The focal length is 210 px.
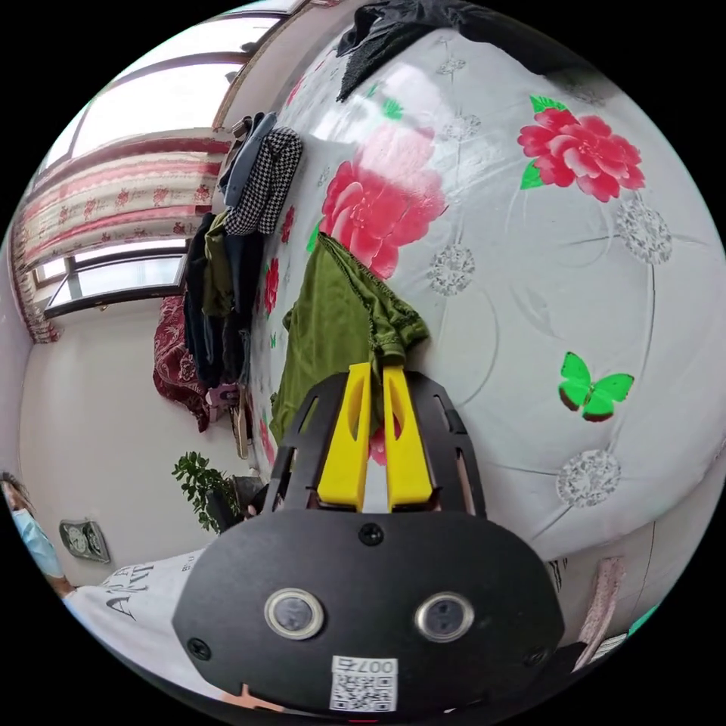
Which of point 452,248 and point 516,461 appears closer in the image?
point 516,461

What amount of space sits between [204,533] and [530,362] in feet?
5.544

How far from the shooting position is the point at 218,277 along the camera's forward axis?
514 millimetres

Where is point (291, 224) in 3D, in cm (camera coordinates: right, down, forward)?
(-14.0, -28.6, 34.7)

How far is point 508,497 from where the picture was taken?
0.095m

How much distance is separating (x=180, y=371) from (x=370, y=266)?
1410 mm

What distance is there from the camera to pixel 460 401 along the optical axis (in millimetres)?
123

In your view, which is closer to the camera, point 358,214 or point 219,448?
point 358,214

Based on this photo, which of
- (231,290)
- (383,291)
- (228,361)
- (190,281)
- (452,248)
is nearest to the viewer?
(452,248)

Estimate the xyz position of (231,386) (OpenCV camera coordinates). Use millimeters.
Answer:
(-779, 95, 1114)

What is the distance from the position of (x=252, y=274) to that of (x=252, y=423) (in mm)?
716

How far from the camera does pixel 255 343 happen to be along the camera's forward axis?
689 mm

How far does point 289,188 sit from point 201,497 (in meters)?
1.292

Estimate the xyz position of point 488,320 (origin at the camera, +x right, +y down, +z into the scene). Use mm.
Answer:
(69, -28, 104)

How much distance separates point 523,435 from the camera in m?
0.090

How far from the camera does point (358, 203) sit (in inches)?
7.06

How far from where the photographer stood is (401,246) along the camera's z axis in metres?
0.146

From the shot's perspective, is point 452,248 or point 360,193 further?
point 360,193

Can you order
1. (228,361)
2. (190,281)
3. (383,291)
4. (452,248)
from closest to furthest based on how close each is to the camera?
(452,248)
(383,291)
(190,281)
(228,361)

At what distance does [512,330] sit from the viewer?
3.68 inches

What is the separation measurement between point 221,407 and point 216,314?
3.008 ft

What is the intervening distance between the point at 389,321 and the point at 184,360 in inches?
55.44

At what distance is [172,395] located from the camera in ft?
3.879
